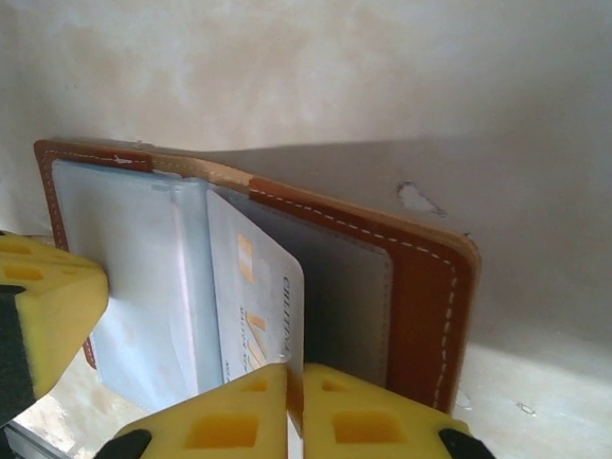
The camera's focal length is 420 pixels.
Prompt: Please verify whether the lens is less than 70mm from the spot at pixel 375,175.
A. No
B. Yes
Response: A

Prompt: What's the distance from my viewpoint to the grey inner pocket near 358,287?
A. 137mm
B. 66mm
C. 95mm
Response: C

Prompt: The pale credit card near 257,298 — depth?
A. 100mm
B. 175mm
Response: A

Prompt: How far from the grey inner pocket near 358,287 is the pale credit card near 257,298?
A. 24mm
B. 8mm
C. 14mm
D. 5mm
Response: A

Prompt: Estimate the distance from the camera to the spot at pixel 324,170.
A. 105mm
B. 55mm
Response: A

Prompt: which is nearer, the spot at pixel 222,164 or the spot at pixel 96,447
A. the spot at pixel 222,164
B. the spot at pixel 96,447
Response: A

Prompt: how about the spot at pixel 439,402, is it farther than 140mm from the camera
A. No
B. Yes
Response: A

